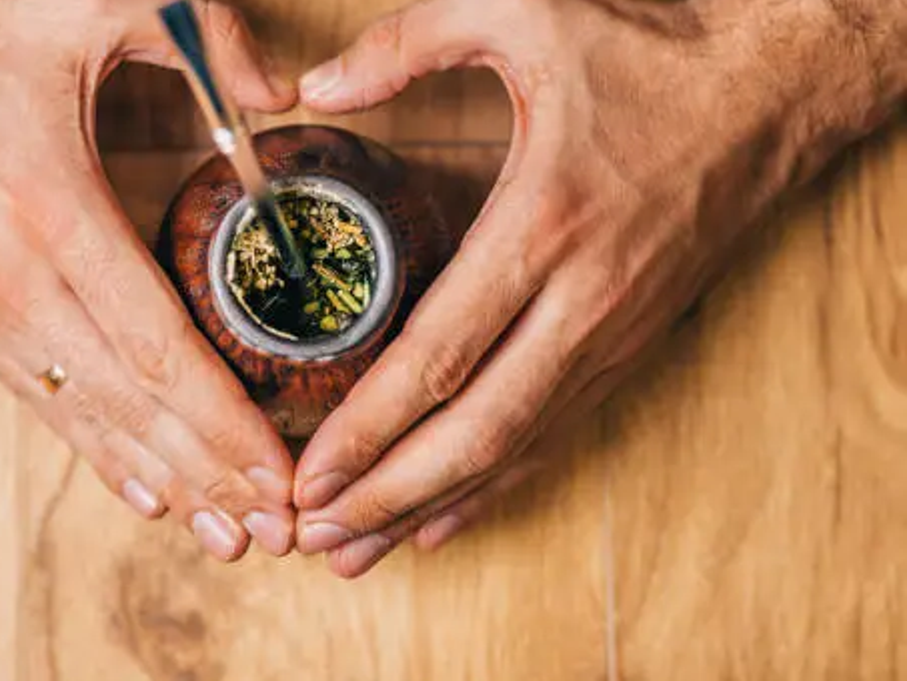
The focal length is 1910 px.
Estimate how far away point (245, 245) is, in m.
0.500
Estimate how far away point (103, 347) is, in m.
0.533
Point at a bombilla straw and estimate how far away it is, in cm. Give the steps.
Position in the image: (231, 133)
Edges: (169, 5), (301, 279)
Apparent size = sqrt((301 - 169)^2 + (279 - 5)^2) = 304 px
True size ≈ 7.5 cm
Distance from the camera = focal length * true size / apparent size = 1910 * 7.5 / 304 = 47.1 cm
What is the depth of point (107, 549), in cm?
60.5
